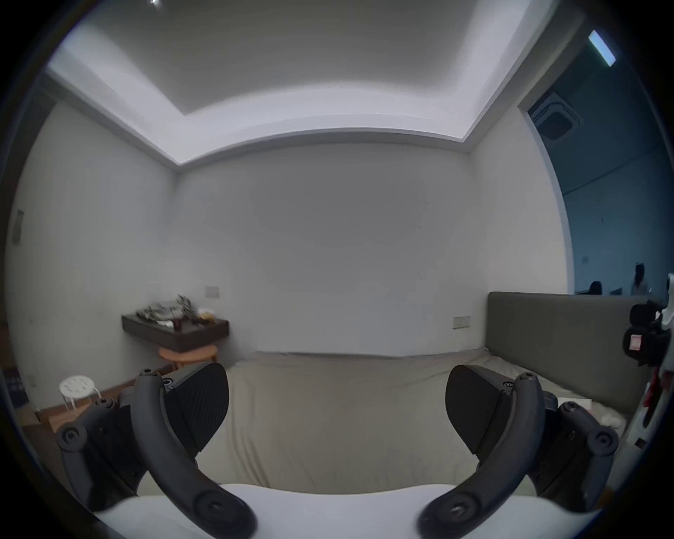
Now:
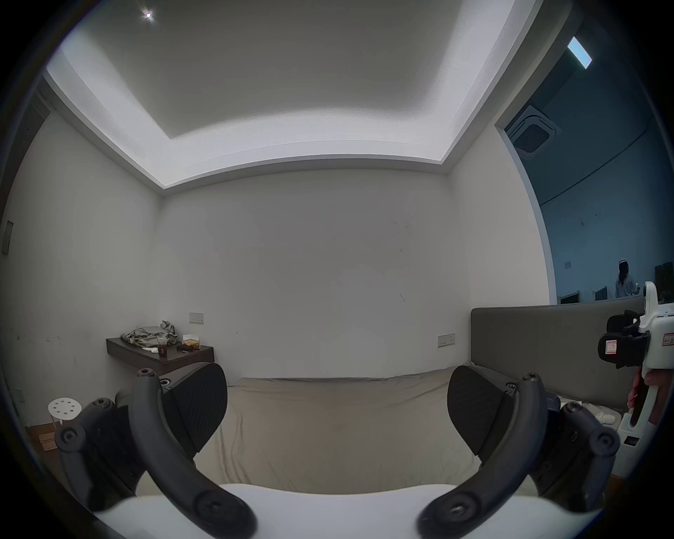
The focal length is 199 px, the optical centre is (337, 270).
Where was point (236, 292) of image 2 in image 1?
[252, 265]
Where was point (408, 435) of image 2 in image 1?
[418, 416]
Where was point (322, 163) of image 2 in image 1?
[340, 137]
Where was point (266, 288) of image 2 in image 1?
[282, 262]
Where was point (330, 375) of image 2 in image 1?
[344, 351]
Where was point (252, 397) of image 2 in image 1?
[265, 370]
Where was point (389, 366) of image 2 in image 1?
[403, 345]
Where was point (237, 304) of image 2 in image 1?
[253, 278]
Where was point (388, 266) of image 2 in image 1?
[406, 242]
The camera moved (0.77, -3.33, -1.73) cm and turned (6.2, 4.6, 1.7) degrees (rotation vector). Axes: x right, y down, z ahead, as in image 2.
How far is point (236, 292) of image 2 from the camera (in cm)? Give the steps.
Same point in image 1: (252, 265)
Lens distortion: too large to triangulate
Depth by eye ≈ 153.2 cm
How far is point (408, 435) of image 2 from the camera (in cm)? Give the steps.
Same point in image 1: (418, 416)
Lens distortion: too large to triangulate
Depth by eye ≈ 64.9 cm
